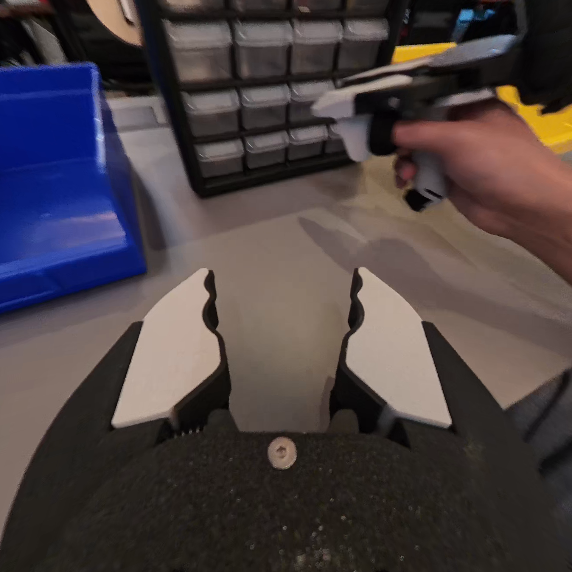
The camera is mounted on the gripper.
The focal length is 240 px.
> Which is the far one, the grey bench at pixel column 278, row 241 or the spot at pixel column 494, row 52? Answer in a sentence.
The grey bench at pixel column 278, row 241 sits farther back.
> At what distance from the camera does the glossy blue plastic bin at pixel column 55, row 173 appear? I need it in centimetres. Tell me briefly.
Around 33.1 cm.
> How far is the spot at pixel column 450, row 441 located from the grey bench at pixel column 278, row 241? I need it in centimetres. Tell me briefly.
About 23.5 cm.
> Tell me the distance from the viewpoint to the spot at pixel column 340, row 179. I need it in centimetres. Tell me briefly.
Around 35.0 cm.
